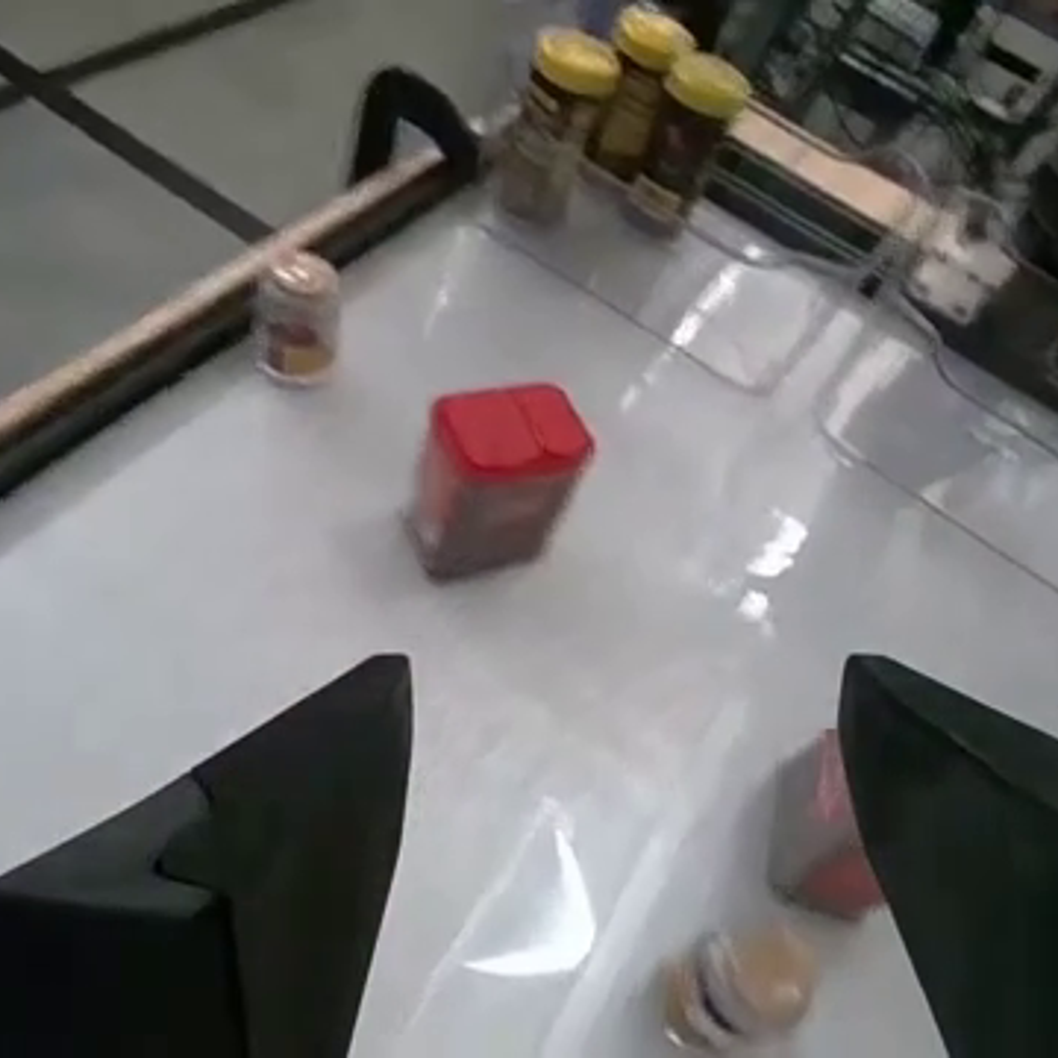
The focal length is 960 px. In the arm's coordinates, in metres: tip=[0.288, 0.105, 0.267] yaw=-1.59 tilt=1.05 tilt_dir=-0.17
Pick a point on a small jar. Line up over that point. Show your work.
Small jar: at (298, 310)
Where the gripper would land: below the picture
Gap right in the picture ≈ -0.081 m
Gap up in the picture ≈ 0.321 m
Picture right, in the arm's axes = (cos(yaw), sin(yaw)) = (cos(-1.59), sin(-1.59)) = (-0.019, -1.000)
Picture up, in the arm's axes = (-sin(yaw), cos(yaw)) = (1.000, -0.019)
Move = gap right × picture right + gap up × picture up = -0.081 × (-0.019, -1.000) + 0.321 × (1.000, -0.019) = (0.323, 0.075) m
Goal = tip + move = (0.288, 0.105) + (0.323, 0.075) = (0.611, 0.180) m
Length of the move = √(0.323² + 0.075²) = 0.332 m
Lined up before moving (within 0.02 m)? 0.332 ≥ 0.02, so no
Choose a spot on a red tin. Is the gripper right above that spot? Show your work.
Red tin: at (504, 468)
Where the gripper would land: below the picture
Gap right in the picture ≈ 0.019 m
Gap up in the picture ≈ 0.215 m
Picture right, in the arm's axes = (cos(yaw), sin(yaw)) = (cos(-1.59), sin(-1.59)) = (-0.019, -1.000)
Picture up, in the arm's axes = (-sin(yaw), cos(yaw)) = (1.000, -0.019)
Move = gap right × picture right + gap up × picture up = 0.019 × (-0.019, -1.000) + 0.215 × (1.000, -0.019) = (0.215, -0.023) m
Goal = tip + move = (0.288, 0.105) + (0.215, -0.023) = (0.503, 0.082) m
Length of the move = √(0.215² + (-0.023)²) = 0.216 m
Lined up (within 0.02 m)? 0.216 ≥ 0.02, so no
